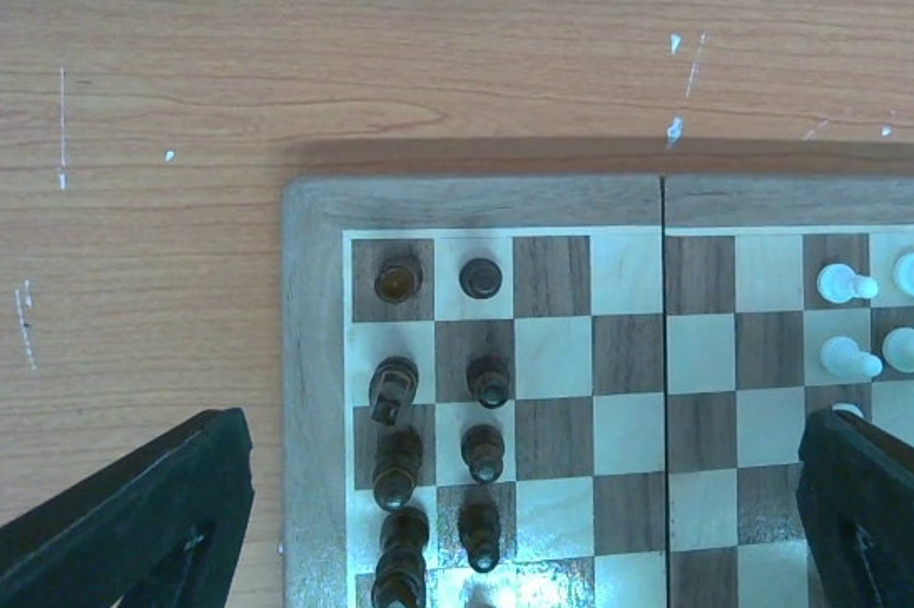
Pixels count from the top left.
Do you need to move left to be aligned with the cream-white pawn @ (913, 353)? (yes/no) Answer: No.
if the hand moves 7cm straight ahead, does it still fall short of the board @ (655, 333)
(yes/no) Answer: Yes.
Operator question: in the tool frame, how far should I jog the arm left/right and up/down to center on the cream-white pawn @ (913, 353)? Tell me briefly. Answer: The gripper should go 15.1cm right and 8.4cm down.
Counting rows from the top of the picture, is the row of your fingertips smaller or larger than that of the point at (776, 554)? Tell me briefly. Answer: The row number is smaller for the fingertips.
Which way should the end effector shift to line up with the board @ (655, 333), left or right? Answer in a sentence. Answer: To line up with the board @ (655, 333), the gripper must shift right.
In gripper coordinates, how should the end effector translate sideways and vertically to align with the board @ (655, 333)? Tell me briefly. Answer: Shift 5.0cm right and 7.6cm down.
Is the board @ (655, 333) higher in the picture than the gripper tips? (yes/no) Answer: Yes.
